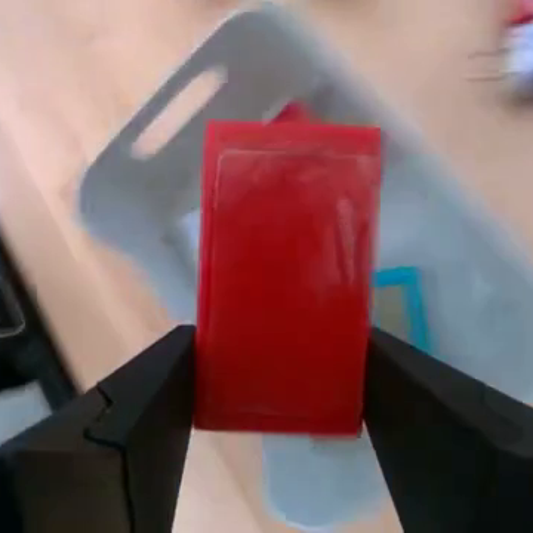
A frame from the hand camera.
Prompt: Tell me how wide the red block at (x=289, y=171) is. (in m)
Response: Around 0.032 m.

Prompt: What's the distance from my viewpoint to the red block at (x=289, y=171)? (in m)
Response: Around 0.088 m.

